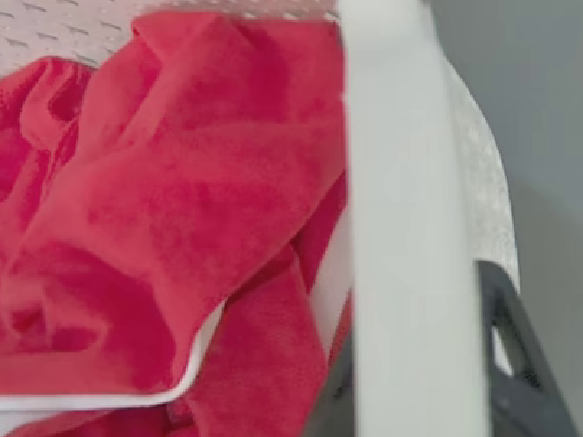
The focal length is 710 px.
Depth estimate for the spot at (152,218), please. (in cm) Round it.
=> 16 centimeters
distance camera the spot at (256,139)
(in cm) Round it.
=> 17 centimeters
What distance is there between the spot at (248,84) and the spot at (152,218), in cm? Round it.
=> 4 centimeters
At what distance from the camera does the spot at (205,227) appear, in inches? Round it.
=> 6 inches
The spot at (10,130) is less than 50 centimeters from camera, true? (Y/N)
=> Y
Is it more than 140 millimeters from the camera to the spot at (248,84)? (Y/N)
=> Y
